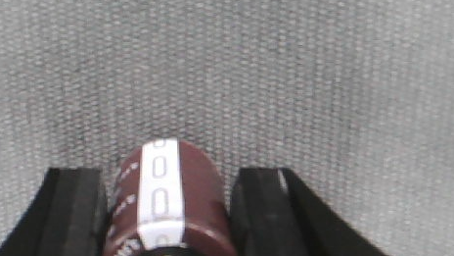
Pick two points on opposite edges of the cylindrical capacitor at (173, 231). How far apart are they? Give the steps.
Actual span ≈ 2.3 cm
Endpoints: (108, 231), (229, 231)
Apparent span = 229 − 108 = 121 px
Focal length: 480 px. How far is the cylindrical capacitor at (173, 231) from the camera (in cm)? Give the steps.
Depth = focal length × actual span / apparent span = 480 × 2.3 / 121 = 9.1 cm
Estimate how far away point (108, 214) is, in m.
0.101
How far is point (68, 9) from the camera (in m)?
0.122
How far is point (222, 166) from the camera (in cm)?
12.8
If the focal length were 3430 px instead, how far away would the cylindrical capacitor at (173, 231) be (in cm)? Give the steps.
Depth = focal length × actual span / apparent span = 3430 × 2.3 / 121 = 65.2 cm
